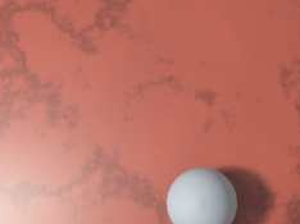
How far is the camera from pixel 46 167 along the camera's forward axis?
0.308 metres

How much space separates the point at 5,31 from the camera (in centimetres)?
33.0

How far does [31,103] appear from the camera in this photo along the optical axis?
31.7 cm

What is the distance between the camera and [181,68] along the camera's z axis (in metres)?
0.303

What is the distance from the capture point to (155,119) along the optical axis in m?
0.300

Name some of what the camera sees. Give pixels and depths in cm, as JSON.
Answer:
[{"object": "ball", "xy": [201, 203], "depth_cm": 24.6}]

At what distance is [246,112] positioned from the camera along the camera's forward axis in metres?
0.290
